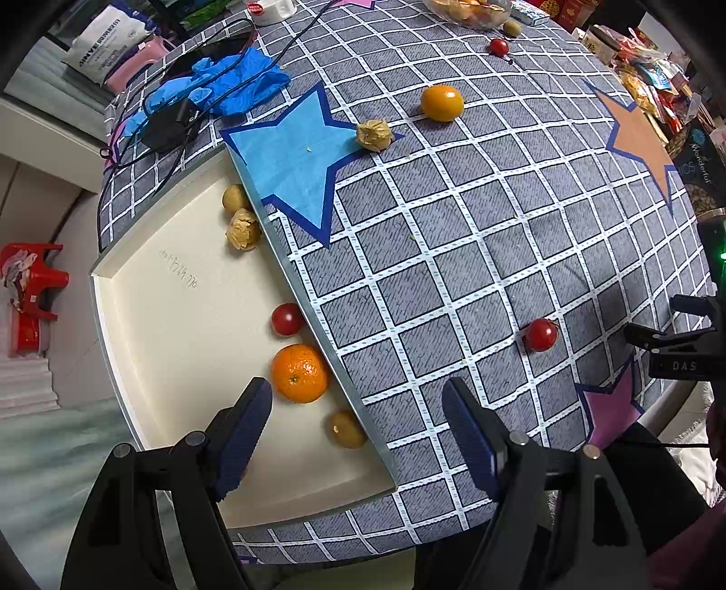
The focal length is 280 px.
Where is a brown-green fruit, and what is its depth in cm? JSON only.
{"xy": [346, 429], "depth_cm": 16.0}
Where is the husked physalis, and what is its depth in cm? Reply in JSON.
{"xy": [374, 134], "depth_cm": 16.7}
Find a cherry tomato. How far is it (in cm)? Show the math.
Location: (286, 318)
Edges: (279, 306), (293, 335)
Apparent span = √((293 − 279)² + (335 − 306)²) = 32 px
Physical span ≈ 2.1 cm
Depth = focal length × physical span ÷ apparent span = 280 × 2.1 ÷ 32 = 18.4 cm
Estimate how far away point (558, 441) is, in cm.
15.8
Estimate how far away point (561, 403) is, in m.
0.161
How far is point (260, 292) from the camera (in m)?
0.189
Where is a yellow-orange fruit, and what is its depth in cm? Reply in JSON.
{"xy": [441, 103], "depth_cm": 15.9}
